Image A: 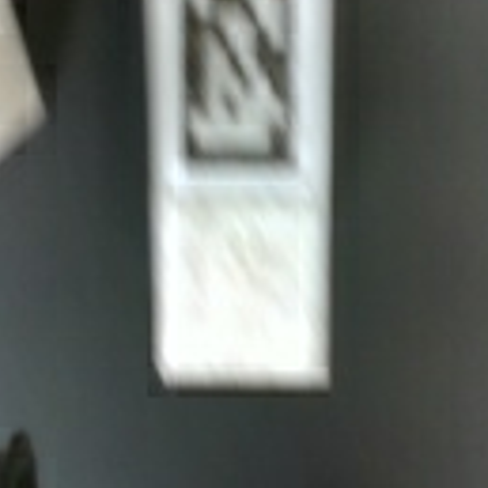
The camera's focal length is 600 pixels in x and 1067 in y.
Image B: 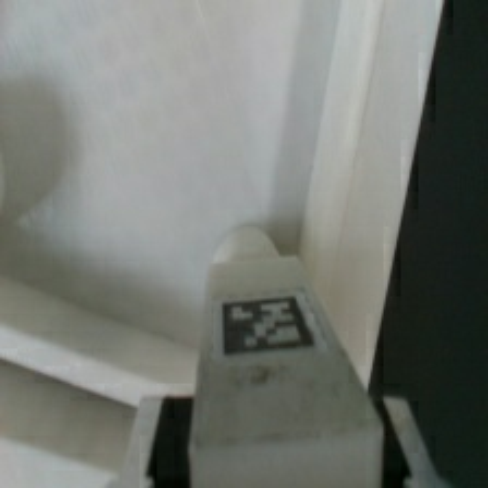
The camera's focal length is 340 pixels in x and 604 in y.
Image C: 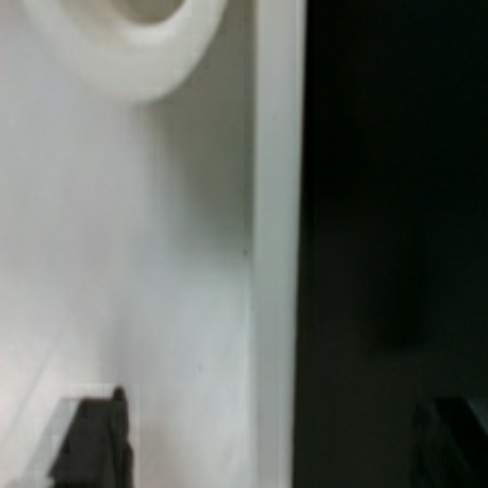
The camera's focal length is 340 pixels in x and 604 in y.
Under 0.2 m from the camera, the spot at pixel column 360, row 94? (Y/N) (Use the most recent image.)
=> Y
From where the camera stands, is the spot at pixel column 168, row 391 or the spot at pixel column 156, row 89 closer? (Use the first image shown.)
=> The spot at pixel column 156, row 89
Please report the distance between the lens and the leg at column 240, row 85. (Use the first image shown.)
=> 0.10 m
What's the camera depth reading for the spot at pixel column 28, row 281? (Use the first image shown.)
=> 0.14 m
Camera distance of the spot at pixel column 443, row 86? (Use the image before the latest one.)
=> 0.15 m
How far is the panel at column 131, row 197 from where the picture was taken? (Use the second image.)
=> 0.14 m
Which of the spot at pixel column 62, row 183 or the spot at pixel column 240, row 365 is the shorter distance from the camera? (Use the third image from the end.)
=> The spot at pixel column 240, row 365
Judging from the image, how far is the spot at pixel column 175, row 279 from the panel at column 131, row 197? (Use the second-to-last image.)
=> 0.03 m
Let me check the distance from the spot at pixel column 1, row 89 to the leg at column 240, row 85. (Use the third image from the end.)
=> 0.05 m
